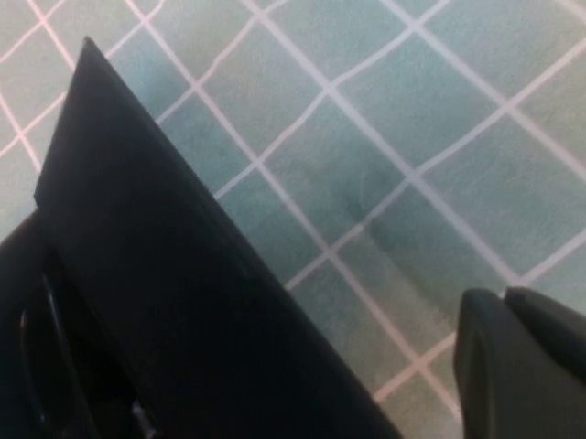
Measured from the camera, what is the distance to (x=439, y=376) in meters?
0.18

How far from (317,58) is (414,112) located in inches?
1.99

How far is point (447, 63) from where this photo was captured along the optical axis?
216 mm

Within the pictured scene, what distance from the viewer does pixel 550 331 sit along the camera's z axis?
0.09 m

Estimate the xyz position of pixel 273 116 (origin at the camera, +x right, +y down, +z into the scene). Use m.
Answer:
(-0.008, -0.049, 0.236)

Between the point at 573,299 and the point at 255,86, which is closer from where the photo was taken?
the point at 573,299

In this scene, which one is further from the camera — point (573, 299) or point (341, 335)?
point (341, 335)

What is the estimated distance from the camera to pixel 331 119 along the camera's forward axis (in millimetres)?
226

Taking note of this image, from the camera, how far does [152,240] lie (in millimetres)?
158

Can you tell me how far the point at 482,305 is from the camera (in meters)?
0.10

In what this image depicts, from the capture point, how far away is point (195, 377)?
0.487 ft

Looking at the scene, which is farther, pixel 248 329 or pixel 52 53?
pixel 52 53

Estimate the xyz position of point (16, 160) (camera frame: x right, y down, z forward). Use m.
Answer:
(-0.137, -0.035, 0.281)

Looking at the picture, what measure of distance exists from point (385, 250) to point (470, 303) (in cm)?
9.4

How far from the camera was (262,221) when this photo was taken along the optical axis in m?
0.22

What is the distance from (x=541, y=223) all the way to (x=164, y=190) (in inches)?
4.86

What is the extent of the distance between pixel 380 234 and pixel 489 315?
0.11 metres
